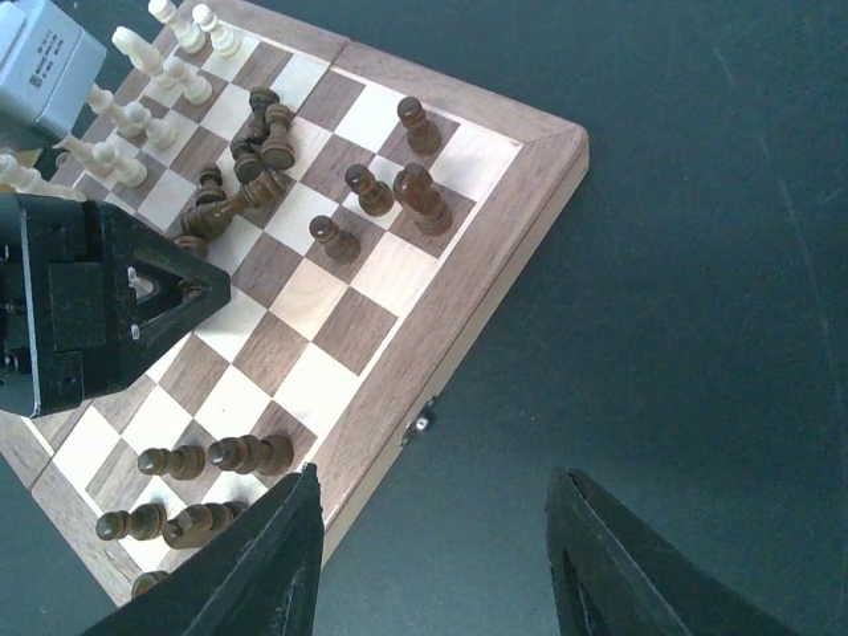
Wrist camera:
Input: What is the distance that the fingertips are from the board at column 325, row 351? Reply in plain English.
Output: Estimated at 0.143 m.
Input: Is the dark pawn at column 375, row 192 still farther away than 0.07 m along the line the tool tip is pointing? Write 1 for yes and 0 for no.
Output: 1
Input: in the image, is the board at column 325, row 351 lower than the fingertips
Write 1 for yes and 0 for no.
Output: 0.
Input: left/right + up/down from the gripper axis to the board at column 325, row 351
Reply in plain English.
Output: Go 0.047 m to the left and 0.042 m down.
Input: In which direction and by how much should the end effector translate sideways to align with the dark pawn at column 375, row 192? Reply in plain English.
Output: Estimate: 0.025 m to the left.
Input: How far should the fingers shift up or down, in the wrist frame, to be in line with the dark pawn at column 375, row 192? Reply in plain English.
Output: A correction of 0.022 m up.
